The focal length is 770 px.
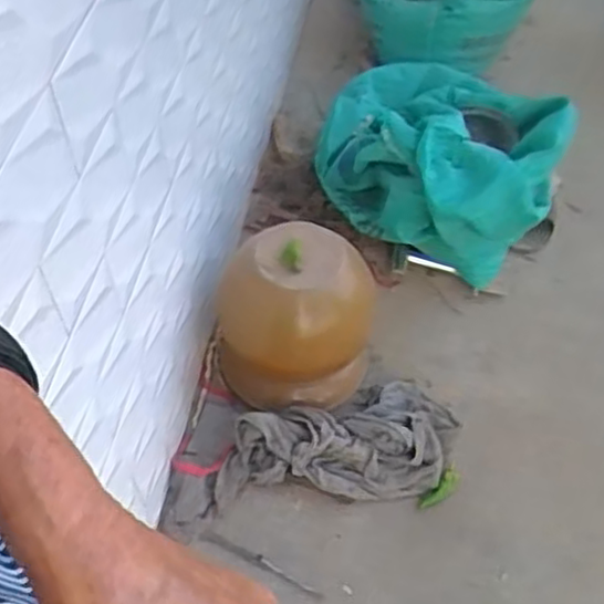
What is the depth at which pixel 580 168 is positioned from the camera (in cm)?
140.7

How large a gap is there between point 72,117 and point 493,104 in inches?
34.68

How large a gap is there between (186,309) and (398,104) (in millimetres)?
578

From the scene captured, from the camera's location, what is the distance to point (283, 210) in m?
1.417

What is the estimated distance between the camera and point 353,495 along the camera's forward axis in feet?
3.636

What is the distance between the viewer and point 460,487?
1125 mm

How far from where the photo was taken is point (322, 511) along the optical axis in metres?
1.112

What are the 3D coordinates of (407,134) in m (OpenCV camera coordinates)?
(0.158, -0.250, 1.170)

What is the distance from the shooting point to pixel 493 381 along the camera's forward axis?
1227 millimetres

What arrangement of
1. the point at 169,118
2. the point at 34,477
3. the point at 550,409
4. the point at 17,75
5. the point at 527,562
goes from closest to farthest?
the point at 34,477 → the point at 17,75 → the point at 169,118 → the point at 527,562 → the point at 550,409

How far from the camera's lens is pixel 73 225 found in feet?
2.256

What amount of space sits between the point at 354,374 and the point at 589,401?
14.60 inches

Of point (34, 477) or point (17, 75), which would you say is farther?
point (17, 75)

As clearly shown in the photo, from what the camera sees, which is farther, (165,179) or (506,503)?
(506,503)

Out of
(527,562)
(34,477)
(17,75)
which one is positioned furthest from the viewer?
(527,562)

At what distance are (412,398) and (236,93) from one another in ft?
1.796

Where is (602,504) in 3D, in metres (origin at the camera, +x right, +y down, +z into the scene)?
(0.439, 0.297, 1.106)

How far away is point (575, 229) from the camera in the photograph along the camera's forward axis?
1.392 metres

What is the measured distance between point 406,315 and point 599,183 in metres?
0.438

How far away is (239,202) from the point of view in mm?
1354

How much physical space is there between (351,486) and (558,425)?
34.2cm

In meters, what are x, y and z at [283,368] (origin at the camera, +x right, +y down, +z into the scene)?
(-0.025, 0.093, 1.061)
